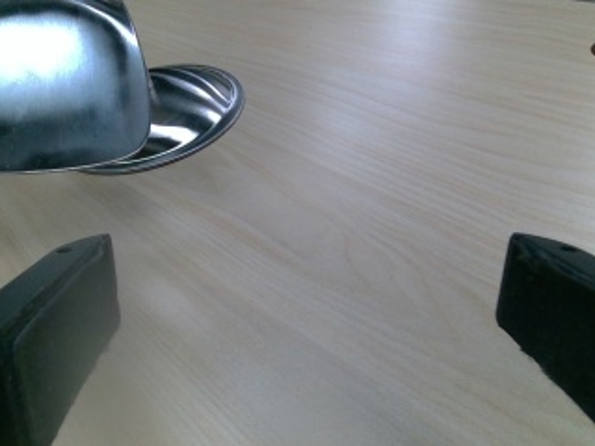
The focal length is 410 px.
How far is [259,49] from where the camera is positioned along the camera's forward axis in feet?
1.18

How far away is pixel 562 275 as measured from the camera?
77 millimetres

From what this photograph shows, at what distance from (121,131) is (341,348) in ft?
0.40

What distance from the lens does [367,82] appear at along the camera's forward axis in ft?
0.99

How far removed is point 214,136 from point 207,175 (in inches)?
1.45

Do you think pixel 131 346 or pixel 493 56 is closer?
pixel 131 346

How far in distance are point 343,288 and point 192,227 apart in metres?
0.09

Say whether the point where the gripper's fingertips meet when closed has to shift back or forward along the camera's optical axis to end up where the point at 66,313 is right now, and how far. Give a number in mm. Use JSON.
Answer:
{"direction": "back", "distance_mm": 45}

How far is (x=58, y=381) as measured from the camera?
0.07m

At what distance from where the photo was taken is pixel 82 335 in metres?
0.07

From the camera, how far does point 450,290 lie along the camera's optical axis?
0.572 ft

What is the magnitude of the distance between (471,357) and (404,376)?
26 mm

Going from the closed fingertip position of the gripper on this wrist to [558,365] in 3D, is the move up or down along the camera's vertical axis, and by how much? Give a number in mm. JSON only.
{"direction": "down", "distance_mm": 21}

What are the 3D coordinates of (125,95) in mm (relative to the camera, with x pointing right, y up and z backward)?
(-66, 49, -150)

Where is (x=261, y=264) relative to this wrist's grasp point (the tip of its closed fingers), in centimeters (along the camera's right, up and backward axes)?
(-1.8, -1.3, -7.9)

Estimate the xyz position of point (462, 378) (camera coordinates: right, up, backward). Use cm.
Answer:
(5.9, -5.6, -14.9)

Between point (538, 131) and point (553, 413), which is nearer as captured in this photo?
point (553, 413)

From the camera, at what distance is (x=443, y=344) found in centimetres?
15.8

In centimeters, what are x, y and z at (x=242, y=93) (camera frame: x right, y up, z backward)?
(-4.2, 9.8, -30.5)

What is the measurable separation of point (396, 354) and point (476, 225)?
0.261 feet

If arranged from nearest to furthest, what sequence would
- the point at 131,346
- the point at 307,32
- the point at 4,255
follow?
1. the point at 131,346
2. the point at 4,255
3. the point at 307,32

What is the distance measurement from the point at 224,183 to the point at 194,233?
1.59 inches

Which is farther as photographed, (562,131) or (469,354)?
(562,131)

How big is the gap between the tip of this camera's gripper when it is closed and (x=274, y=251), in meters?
0.09

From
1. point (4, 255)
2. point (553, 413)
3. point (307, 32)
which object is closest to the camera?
point (553, 413)

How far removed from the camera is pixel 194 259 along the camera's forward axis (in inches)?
7.75

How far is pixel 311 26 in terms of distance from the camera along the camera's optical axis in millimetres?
385
